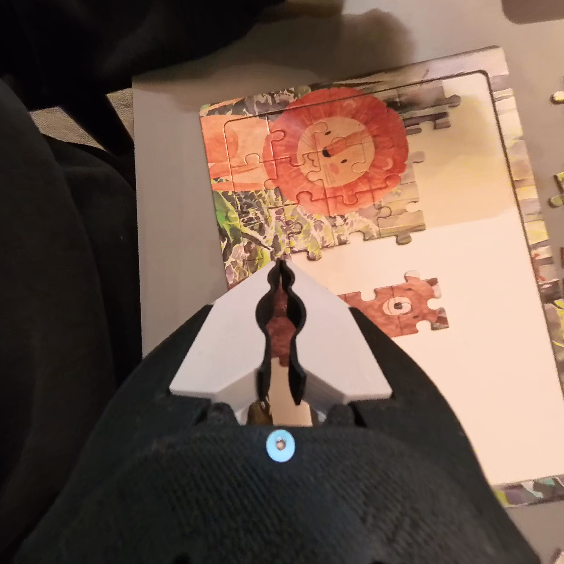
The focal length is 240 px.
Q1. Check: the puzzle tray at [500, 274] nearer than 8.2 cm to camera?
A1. No.

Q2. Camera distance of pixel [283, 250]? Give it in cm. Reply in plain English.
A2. Along the camera's viewing axis, pixel [283, 250] is 16.6 cm out.

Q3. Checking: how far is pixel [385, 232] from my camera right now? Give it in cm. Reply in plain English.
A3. The camera sees pixel [385, 232] at a depth of 16.3 cm.

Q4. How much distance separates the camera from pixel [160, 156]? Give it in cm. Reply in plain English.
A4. The depth of pixel [160, 156] is 17.3 cm.

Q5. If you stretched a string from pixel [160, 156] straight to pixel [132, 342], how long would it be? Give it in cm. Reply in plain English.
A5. The distance of pixel [160, 156] from pixel [132, 342] is about 13.7 cm.

